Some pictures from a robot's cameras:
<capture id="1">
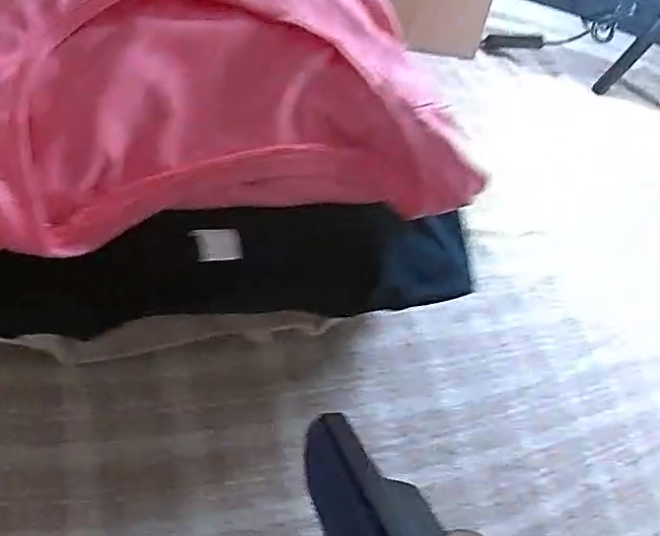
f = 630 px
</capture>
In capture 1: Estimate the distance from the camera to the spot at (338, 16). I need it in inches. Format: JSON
{"answer_in": 9.2}
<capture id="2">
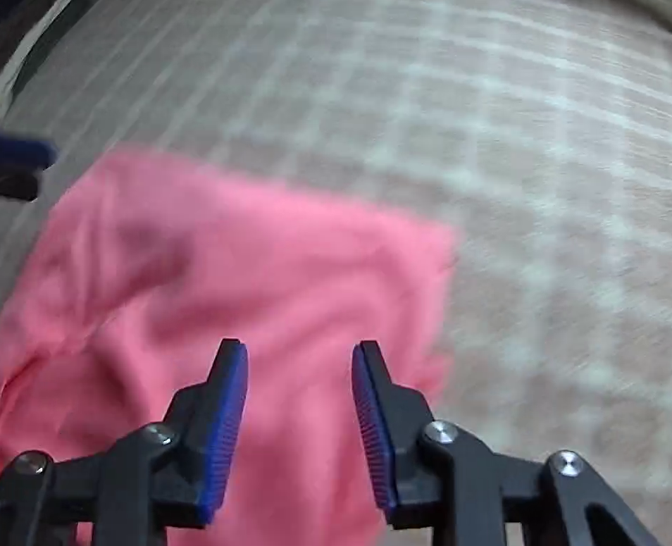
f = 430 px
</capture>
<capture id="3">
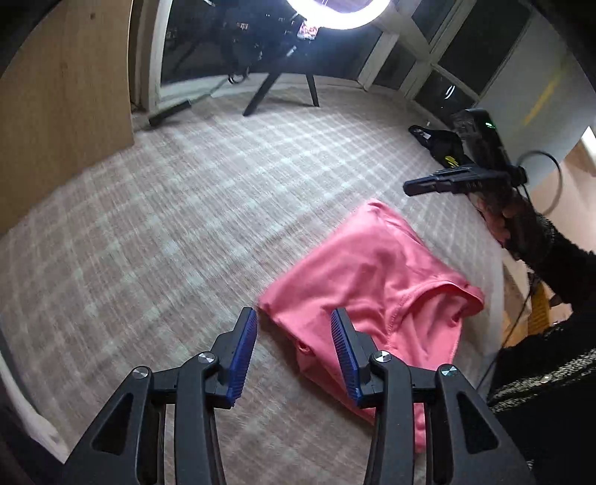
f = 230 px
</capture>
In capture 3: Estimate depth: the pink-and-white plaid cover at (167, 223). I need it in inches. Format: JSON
{"answer_in": 9.0}
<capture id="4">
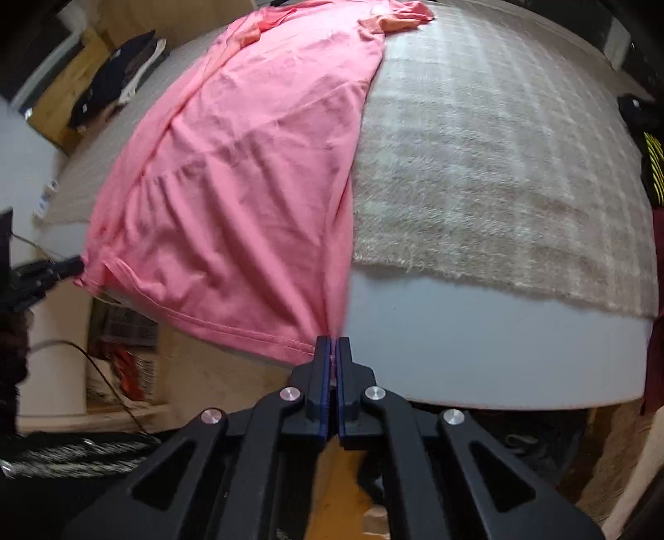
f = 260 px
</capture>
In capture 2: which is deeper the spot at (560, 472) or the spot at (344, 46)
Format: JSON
{"answer": "spot at (344, 46)"}
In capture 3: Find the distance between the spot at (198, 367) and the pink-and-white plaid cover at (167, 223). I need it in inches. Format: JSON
{"answer_in": 8.2}
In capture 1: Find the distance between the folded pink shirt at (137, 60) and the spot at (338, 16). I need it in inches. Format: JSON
{"answer_in": 3.4}
